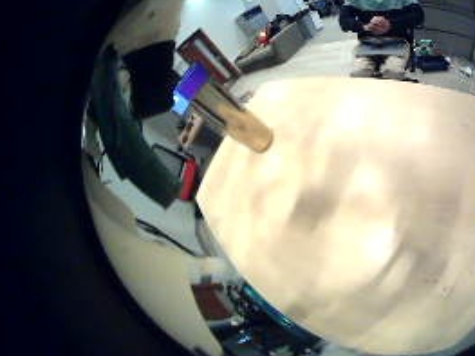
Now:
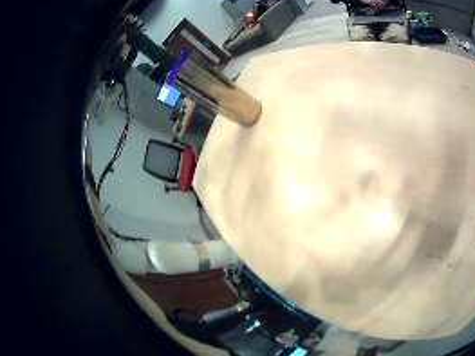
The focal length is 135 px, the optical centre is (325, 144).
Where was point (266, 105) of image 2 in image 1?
[277, 134]
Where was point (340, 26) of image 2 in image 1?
[349, 52]
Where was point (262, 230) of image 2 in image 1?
[266, 250]
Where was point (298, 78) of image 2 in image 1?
[308, 109]
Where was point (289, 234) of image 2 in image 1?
[292, 256]
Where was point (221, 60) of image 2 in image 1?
[231, 76]
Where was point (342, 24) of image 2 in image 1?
[351, 51]
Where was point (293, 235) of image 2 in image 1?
[296, 258]
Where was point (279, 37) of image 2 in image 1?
[289, 59]
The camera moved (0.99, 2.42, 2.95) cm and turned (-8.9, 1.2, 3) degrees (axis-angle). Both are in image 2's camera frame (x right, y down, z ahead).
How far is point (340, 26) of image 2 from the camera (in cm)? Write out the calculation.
Same point in image 1: (349, 52)
Lens distortion: too large to triangulate
Depth by eye ≈ 157.4 cm
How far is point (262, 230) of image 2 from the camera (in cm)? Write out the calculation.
Same point in image 1: (266, 250)
Lens distortion: too large to triangulate
Depth by eye ≈ 28.5 cm
